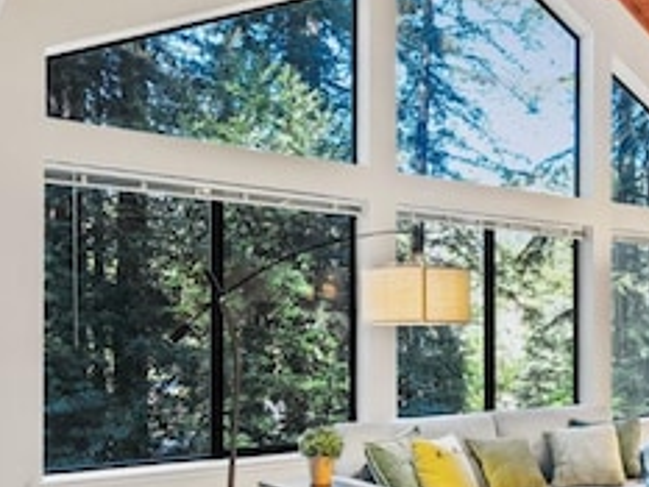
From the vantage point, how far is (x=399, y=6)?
498cm

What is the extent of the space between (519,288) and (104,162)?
2.48 meters

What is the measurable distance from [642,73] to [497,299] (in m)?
2.17

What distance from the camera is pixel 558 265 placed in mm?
5304

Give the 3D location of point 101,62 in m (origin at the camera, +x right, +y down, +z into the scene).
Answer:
(-0.93, -0.78, 4.20)

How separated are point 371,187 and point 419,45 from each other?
1.01 m

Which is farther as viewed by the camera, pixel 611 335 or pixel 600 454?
pixel 611 335

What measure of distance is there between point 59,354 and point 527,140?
3.05 metres

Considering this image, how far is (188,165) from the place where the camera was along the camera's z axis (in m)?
4.18

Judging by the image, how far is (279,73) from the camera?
15.1 ft

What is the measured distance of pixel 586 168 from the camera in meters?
5.47

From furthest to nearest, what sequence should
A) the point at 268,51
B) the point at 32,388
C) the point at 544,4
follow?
1. the point at 544,4
2. the point at 268,51
3. the point at 32,388

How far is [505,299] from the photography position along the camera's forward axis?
16.6 feet

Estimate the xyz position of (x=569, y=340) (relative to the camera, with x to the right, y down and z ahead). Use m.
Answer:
(1.64, 0.64, 5.30)

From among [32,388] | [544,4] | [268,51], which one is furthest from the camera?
[544,4]

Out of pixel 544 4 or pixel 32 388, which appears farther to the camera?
pixel 544 4

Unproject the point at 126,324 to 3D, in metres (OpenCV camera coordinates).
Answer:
(-0.85, 0.39, 4.10)

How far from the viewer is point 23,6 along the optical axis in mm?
3976

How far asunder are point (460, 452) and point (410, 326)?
2.76ft

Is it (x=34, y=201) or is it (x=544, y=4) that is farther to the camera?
(x=544, y=4)

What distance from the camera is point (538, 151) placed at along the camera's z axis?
5.40 m

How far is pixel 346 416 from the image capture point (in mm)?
4506

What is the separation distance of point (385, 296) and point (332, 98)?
1207mm
